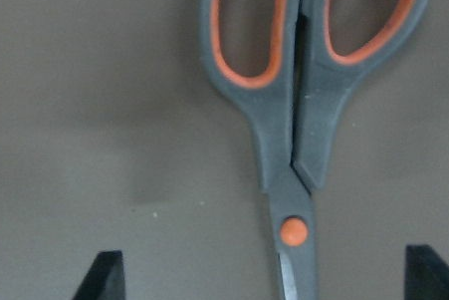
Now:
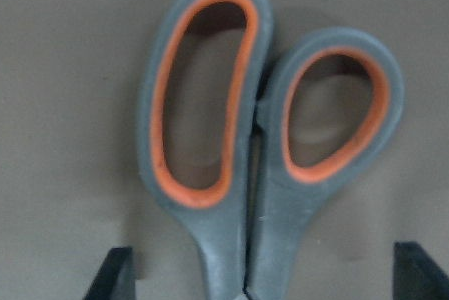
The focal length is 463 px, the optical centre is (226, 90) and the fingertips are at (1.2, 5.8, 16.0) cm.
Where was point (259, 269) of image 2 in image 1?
[305, 142]
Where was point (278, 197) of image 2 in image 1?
[321, 77]
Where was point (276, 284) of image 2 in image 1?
[319, 156]
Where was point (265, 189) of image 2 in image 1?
[309, 71]
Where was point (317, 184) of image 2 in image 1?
[355, 65]
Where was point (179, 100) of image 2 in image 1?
out of view
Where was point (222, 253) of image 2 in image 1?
[272, 129]
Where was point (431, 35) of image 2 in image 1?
out of view
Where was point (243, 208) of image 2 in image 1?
[290, 88]
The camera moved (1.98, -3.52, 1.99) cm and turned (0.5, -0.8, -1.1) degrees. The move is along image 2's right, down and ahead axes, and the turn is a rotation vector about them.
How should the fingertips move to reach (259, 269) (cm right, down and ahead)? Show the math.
Same point in image 1: (305, 142)
Lens distortion: small
With the camera's turn undone = (305, 142) rotated by (-0.5, 0.8, 1.1) degrees = (311, 148)
Disparity in y = 148 - 269 = -121 px
Pixels from centre = 148 - 90 = 58 px
Depth = (focal length * move down - pixels from centre * move ahead) / disparity = (463 * (-3.52) - 58 * 1.99) / (-121) = (-1629.76 - 115.42) / (-121) = -1745.18 / (-121) = 14.4 cm
Right of the camera = (x - centre x) * depth / focal length = (259 - 226) * 14.4 / 463 = 1.0 cm
Down from the camera = (y - centre y) * depth / focal length = (269 - 90) * 14.4 / 463 = 5.6 cm
Offset = (right, down, depth) - fingertips = (1.0, 5.6, 14.4) - (1.2, 5.8, 16.0) = (-0.2, -0.2, -1.6) cm
Is that point where the fingertips would close? yes
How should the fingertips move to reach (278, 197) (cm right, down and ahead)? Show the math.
Same point in image 1: (321, 77)
Lens distortion: small
With the camera's turn undone = (321, 77) rotated by (-0.5, 0.8, 1.1) degrees = (328, 83)
Disparity in y = 83 - 197 = -114 px
Pixels from centre = 83 - 90 = -7 px
Depth = (focal length * move down - pixels from centre * move ahead) / disparity = (463 * (-3.52) - (-7) * 1.99) / (-114) = (-1629.76 - (-13.93)) / (-114) = -1615.83 / (-114) = 14.2 cm
Right of the camera = (x - centre x) * depth / focal length = (278 - 226) * 14.2 / 463 = 1.6 cm
Down from the camera = (y - centre y) * depth / focal length = (197 - 90) * 14.2 / 463 = 3.3 cm
Offset = (right, down, depth) - fingertips = (1.6, 3.3, 14.2) - (1.2, 5.8, 16.0) = (0.4, -2.5, -1.8) cm
Is that point where the fingertips would close? no
